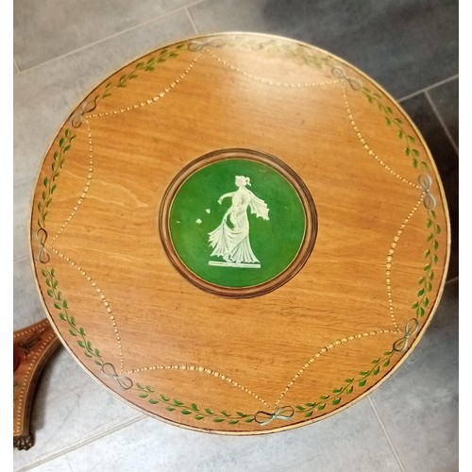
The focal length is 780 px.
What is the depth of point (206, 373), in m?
0.92
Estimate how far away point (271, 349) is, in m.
0.92
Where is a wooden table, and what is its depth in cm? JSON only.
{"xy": [240, 234], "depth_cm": 93.7}
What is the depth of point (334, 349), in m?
0.92
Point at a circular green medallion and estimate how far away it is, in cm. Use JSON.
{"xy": [237, 223], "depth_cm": 93.7}
